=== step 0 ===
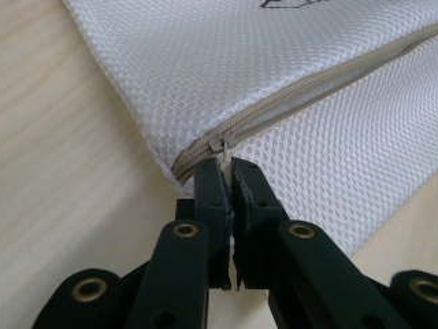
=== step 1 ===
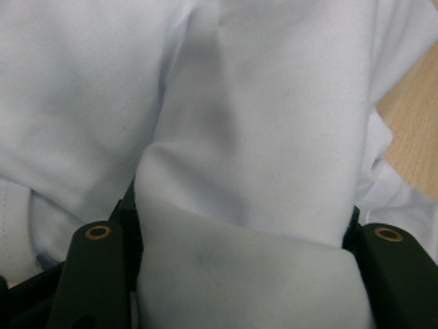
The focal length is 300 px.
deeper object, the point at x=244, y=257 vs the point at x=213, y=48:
point at x=213, y=48
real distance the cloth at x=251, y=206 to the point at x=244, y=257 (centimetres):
1.2
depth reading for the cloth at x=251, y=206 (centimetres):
6.9
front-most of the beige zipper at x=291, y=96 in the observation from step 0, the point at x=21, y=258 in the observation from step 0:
point at x=21, y=258 in the observation from step 0
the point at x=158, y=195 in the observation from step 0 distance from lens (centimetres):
13.8
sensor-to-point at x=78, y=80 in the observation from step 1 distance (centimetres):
10.1
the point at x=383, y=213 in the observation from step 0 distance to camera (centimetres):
15.6
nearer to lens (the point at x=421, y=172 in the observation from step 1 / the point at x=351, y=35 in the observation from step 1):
point at x=351, y=35 in the observation from step 1
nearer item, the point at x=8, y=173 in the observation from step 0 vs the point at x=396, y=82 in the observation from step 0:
point at x=8, y=173 in the observation from step 0
